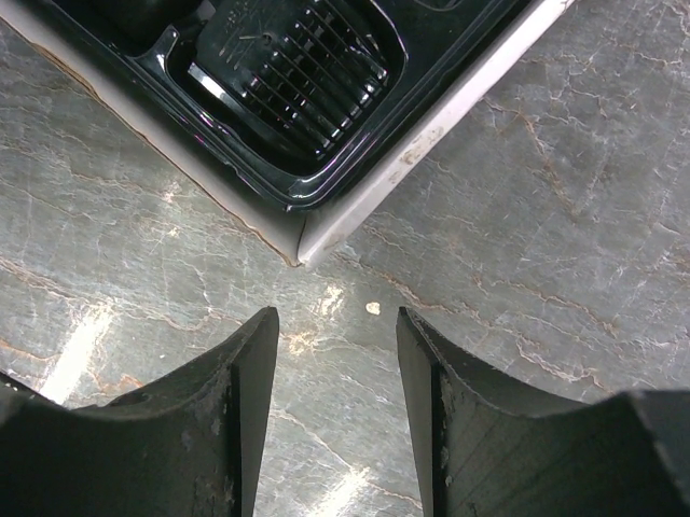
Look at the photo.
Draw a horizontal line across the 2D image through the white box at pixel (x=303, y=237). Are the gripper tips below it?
yes
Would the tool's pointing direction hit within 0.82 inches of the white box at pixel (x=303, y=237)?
no
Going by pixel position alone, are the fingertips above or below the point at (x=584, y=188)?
below
